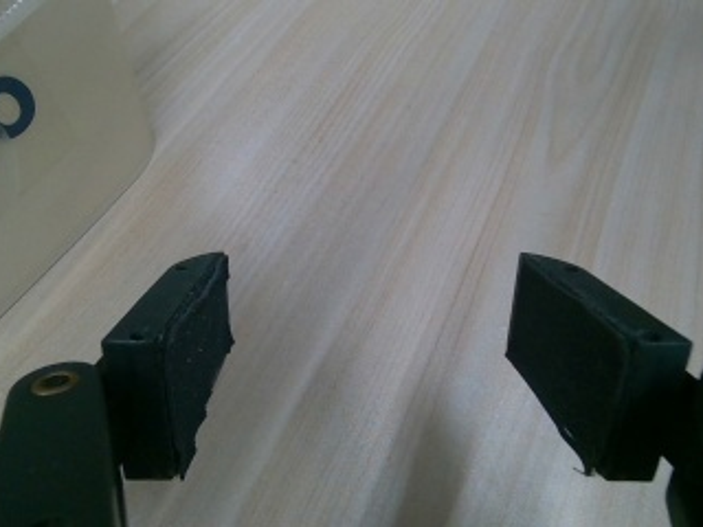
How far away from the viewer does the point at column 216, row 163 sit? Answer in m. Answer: It's 0.171 metres away.
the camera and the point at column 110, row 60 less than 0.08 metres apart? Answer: no
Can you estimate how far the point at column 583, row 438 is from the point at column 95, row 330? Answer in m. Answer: approx 0.128 metres
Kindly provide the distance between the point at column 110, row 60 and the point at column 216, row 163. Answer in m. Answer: Looks like 0.048 metres.
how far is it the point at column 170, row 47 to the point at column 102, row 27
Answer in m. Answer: They're about 0.080 metres apart.
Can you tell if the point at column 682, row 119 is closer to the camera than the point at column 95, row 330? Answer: no
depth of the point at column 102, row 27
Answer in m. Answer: I'd estimate 0.127 metres.
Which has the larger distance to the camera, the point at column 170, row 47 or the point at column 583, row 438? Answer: The more distant is the point at column 170, row 47.
